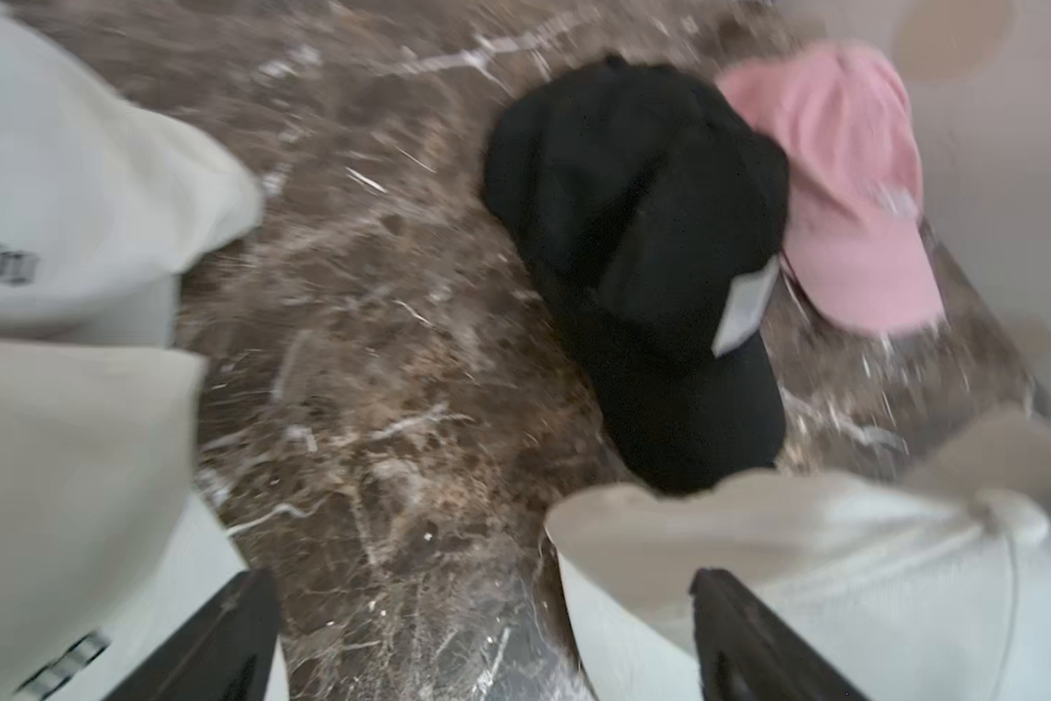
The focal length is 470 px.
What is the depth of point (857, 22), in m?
0.62
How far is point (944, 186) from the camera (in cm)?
58.8
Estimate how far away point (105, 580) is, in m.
0.16
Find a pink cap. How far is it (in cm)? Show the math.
Pixel: (826, 100)
Opposite edges: (799, 55), (905, 330)
Span in the image = √((905 − 799)² + (330 − 55)²) = 295 px
Actual span ≈ 24.0 cm
Depth = focal length × actual span / span in the image = 470 × 24.0 / 295 = 38.2 cm
